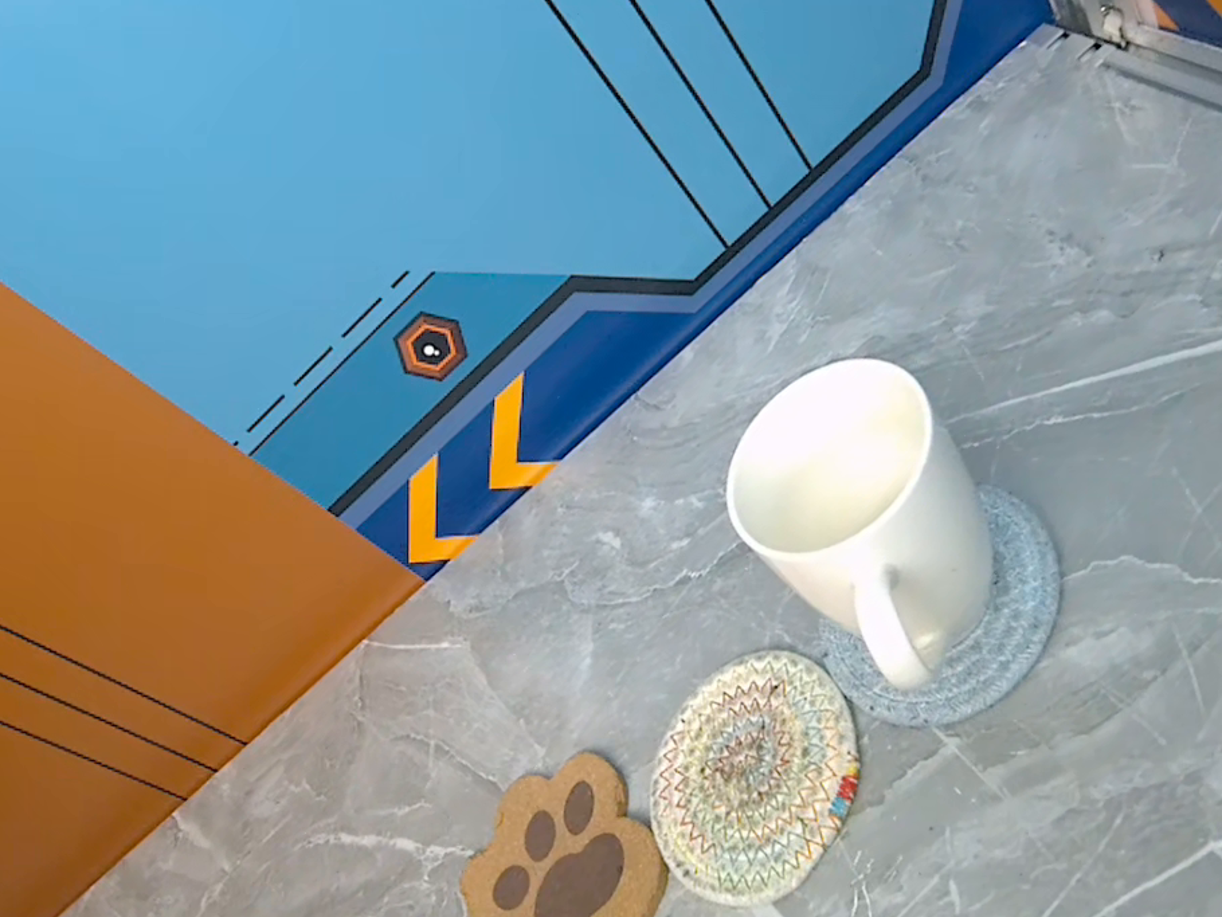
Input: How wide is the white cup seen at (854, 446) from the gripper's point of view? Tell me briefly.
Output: roughly 72 mm
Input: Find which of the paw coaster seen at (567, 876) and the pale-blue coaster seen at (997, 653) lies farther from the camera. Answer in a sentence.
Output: The paw coaster is further.
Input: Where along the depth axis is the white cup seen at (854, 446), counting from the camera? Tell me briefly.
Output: 368 mm.
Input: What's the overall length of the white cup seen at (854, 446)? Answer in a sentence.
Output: That's around 112 mm.
